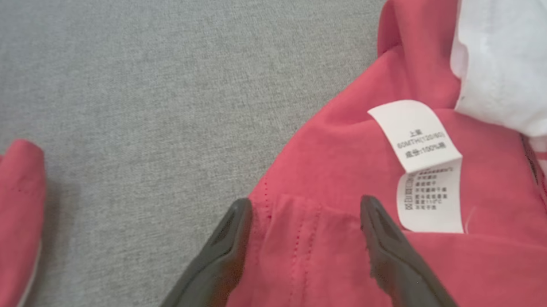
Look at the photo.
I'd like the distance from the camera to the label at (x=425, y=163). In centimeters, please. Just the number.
10
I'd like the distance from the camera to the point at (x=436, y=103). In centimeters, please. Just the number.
11
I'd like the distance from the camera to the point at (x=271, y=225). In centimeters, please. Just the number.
10
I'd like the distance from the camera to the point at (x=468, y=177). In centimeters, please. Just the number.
11
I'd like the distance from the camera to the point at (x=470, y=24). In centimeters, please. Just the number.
11
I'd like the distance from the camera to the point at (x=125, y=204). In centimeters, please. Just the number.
12
